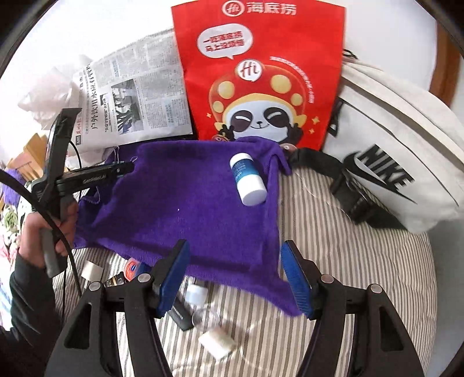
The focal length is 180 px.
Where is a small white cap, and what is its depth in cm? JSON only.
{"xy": [196, 293], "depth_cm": 16.7}
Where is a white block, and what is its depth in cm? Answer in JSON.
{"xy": [217, 342], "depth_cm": 13.0}
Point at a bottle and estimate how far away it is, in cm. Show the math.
Pixel: (247, 180)
Endpoints: (235, 183), (259, 174)
Apparent size = √((259 − 235)² + (183 − 174)²) = 26 px
Physical size ≈ 3.4 cm
Depth = focal length × physical size / apparent size = 180 × 3.4 / 26 = 23.5 cm
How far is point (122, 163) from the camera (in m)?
0.231
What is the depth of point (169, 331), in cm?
15.6
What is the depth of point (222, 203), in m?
0.254
